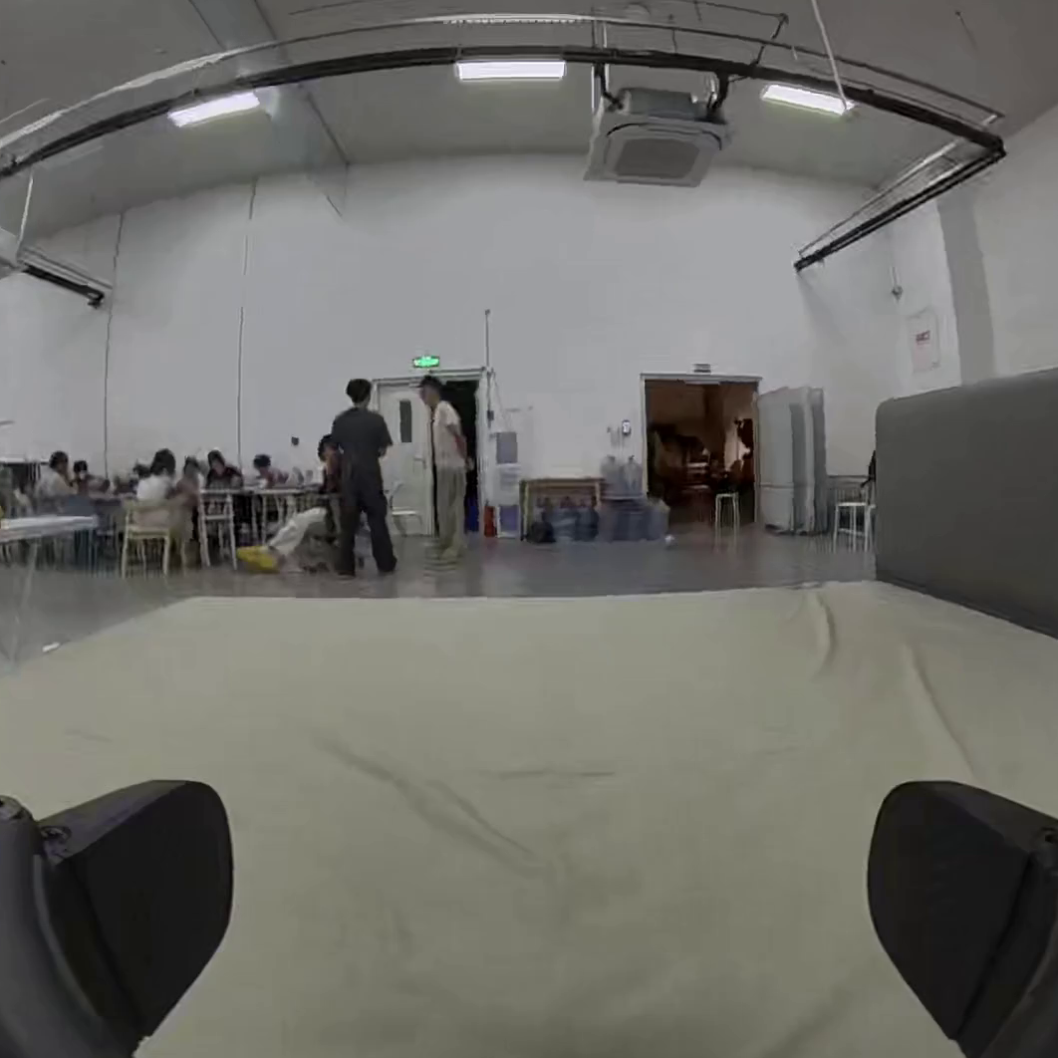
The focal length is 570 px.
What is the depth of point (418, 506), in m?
7.135
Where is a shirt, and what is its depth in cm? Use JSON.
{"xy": [360, 434], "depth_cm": 445.0}
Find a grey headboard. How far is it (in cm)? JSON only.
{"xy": [991, 487], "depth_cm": 94.7}
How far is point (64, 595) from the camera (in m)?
3.434
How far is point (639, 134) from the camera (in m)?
3.570
